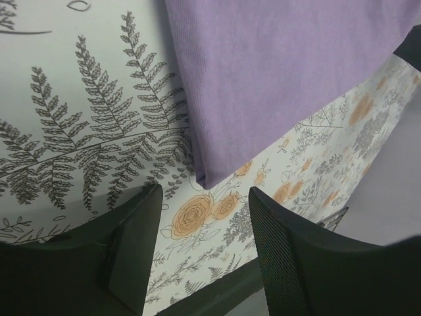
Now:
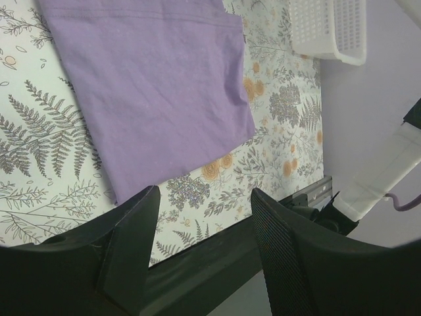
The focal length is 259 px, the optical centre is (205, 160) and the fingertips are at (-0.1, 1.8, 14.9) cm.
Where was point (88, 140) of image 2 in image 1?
[176, 153]
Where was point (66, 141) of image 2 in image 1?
[145, 151]
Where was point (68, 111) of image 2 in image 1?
[171, 99]
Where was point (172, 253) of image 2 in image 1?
[194, 290]
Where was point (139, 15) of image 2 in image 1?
out of view
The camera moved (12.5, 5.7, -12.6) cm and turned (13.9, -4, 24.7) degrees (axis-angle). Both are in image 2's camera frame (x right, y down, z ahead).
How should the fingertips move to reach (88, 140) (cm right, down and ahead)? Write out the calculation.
Same point in image 1: (176, 153)
Lens distortion: small
Without the rotation = (176, 153) rotated by (-13.9, 4, -24.7) degrees = (207, 224)
Shift in x = 207 − 88 = 119 px
Pixels from centre = 207 − 205 = 2 px
Depth = (focal length × move right − pixels from centre × move ahead) ÷ shift = (259 × 12.5 − 2 × (-12.6)) ÷ 119 = (3237.5 − (-25.2)) ÷ 119 = 3262.7 ÷ 119 = 27.4 cm
Right of the camera = (x − centre x) × depth ÷ focal length = (88 − 205) × 27.4 ÷ 259 = -12.4 cm
Down from the camera = (y − centre y) × depth ÷ focal length = (140 − 160) × 27.4 ÷ 259 = -2.1 cm
Offset = (right, down, depth) − fingertips = (-12.4, -2.1, 27.4) − (-0.1, 1.8, 14.9) = (-12.3, -3.9, 12.5) cm
Is that point where the fingertips would close? no
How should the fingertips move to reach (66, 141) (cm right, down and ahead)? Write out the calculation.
Same point in image 1: (145, 151)
Lens distortion: small
Without the rotation = (145, 151) rotated by (-13.9, 4, -24.7) degrees = (177, 235)
Shift in x = 177 − 66 = 111 px
Pixels from centre = 177 − 205 = -28 px
Depth = (focal length × move right − pixels from centre × move ahead) ÷ shift = (259 × 12.5 − (-28) × (-12.6)) ÷ 111 = (3237.5 − 352.8) ÷ 111 = 2884.7 ÷ 111 = 26.0 cm
Right of the camera = (x − centre x) × depth ÷ focal length = (66 − 205) × 26.0 ÷ 259 = -14.0 cm
Down from the camera = (y − centre y) × depth ÷ focal length = (141 − 160) × 26.0 ÷ 259 = -1.9 cm
Offset = (right, down, depth) − fingertips = (-14.0, -1.9, 26.0) − (-0.1, 1.8, 14.9) = (-13.9, -3.7, 11.1) cm
Is that point where the fingertips would close? no
